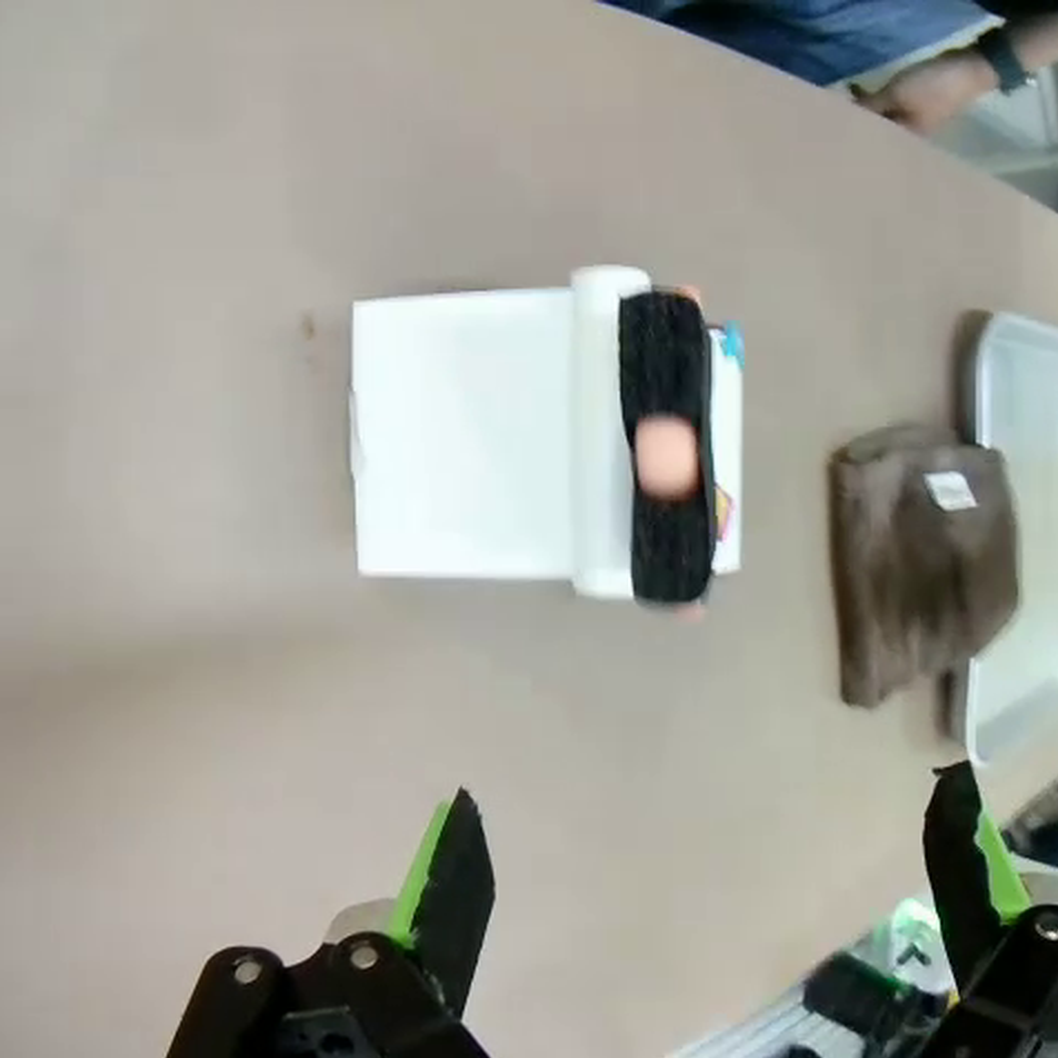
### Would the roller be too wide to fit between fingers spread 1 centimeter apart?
yes

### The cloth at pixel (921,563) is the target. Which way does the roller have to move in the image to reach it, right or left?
right

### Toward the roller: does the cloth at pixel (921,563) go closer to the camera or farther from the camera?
closer

